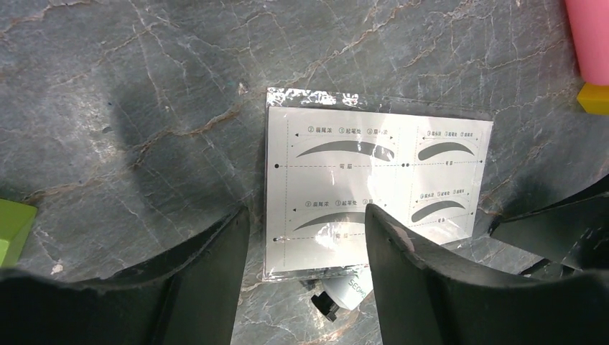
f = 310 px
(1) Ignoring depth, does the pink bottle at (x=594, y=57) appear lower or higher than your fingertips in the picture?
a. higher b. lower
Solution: a
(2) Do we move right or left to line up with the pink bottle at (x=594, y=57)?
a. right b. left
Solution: a
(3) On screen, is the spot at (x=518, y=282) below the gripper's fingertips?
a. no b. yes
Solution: b
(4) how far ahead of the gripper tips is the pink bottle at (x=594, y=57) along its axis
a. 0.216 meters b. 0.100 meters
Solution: b
